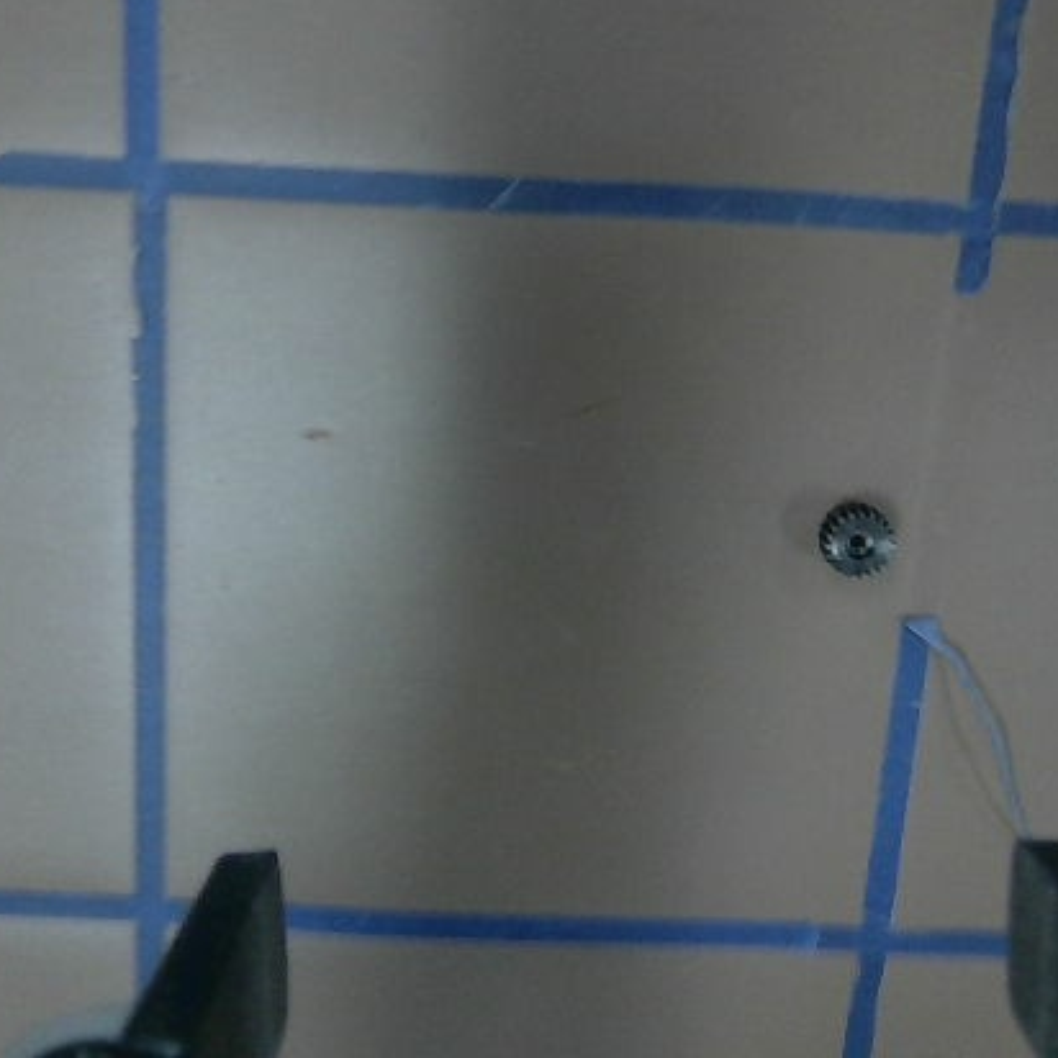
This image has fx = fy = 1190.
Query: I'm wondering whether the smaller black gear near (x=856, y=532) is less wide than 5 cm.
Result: Yes.
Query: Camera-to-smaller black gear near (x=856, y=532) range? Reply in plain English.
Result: The smaller black gear near (x=856, y=532) appears at a camera distance of 36 cm.
